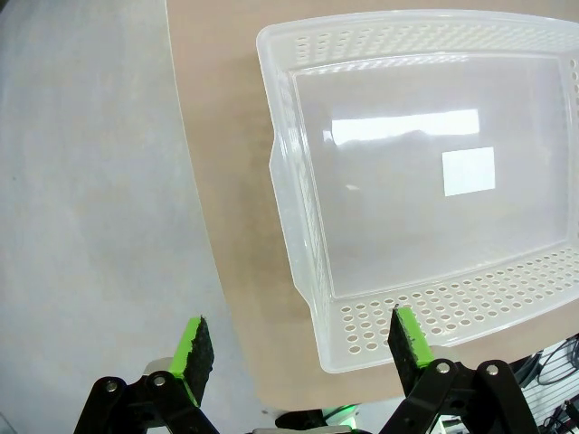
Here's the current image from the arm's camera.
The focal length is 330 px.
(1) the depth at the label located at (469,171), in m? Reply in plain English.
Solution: The distance from the camera to the label located at (469,171) is 0.236 m.
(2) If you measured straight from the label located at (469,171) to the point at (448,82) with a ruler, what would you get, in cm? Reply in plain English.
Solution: The distance of the label located at (469,171) from the point at (448,82) is about 7.3 cm.
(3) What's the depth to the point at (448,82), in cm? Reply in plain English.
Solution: Along the camera's viewing axis, the point at (448,82) is 21.8 cm out.
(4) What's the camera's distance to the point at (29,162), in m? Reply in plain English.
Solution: Along the camera's viewing axis, the point at (29,162) is 1.033 m out.
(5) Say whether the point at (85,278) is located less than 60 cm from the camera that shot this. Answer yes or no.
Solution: no
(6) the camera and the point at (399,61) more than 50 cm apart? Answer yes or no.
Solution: no
